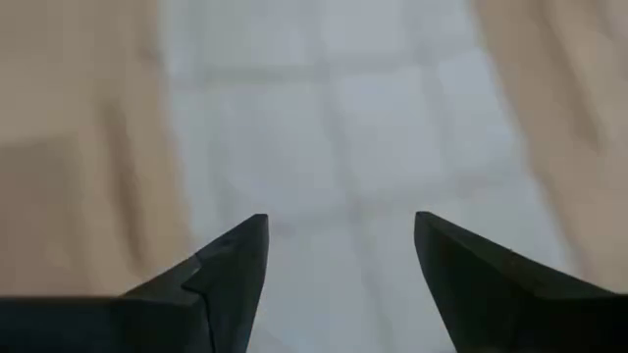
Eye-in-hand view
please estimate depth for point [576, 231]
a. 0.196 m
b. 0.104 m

a

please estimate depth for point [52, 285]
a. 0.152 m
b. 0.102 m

a

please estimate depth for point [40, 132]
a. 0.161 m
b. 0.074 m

a

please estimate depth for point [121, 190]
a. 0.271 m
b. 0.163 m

b

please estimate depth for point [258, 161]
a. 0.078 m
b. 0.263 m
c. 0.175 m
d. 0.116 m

c

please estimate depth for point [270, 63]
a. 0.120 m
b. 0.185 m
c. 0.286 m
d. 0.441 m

b

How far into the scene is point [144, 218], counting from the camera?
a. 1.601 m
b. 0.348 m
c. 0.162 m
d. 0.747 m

c

